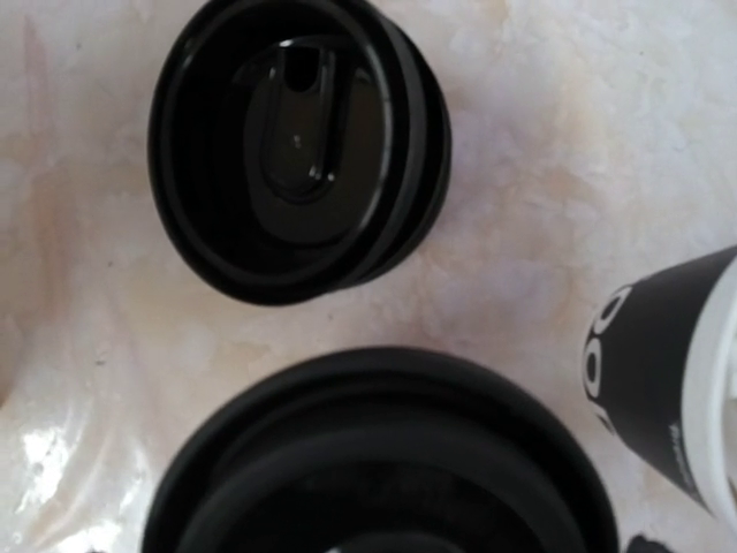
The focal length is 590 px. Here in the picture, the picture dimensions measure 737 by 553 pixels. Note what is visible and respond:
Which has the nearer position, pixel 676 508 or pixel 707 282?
pixel 707 282

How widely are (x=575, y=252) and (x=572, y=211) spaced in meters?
0.02

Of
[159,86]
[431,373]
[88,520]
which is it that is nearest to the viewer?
[431,373]

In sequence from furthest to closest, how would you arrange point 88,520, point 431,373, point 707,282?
point 88,520, point 707,282, point 431,373

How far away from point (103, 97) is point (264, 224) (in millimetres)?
99

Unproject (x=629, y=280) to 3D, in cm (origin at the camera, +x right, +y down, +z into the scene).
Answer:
(10.2, 0.1, 21.4)

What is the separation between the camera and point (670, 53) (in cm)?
22.0

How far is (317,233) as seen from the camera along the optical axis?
0.16m

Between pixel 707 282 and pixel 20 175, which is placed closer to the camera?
pixel 707 282

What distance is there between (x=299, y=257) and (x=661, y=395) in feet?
0.33

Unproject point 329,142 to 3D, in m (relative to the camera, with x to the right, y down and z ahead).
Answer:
(-0.009, -0.037, 0.160)

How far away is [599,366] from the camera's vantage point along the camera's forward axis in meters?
0.18

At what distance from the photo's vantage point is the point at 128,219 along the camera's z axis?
21.1 centimetres

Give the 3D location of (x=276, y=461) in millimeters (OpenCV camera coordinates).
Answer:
(-13, 27, 85)

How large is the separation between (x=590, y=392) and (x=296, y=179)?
12.2 centimetres

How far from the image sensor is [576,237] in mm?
215

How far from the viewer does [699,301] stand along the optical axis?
0.12 m

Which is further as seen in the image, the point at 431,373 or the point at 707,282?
the point at 707,282

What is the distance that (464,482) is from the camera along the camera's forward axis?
0.08 metres

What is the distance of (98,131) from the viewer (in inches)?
8.38

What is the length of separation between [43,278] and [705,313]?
8.60 inches

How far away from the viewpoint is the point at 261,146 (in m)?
0.17

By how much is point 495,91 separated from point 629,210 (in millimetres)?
69
